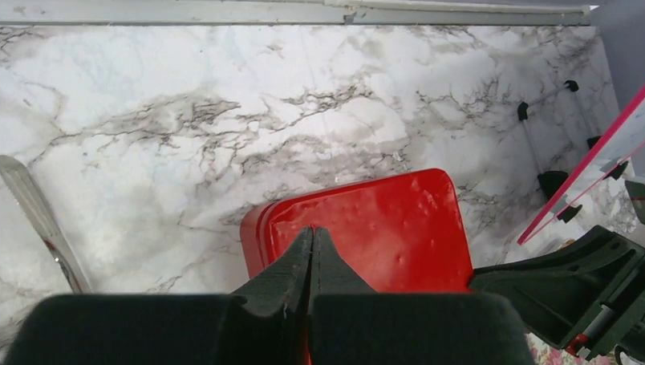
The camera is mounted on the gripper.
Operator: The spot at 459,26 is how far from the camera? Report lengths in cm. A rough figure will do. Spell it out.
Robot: forty-four centimetres
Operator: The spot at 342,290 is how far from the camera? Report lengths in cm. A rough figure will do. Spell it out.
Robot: eight centimetres
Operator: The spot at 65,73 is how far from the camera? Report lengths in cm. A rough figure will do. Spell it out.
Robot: twenty-five centimetres
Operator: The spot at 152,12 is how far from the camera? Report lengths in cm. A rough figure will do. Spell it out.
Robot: twenty-eight centimetres
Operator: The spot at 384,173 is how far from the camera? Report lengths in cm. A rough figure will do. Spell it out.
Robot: thirty-six centimetres
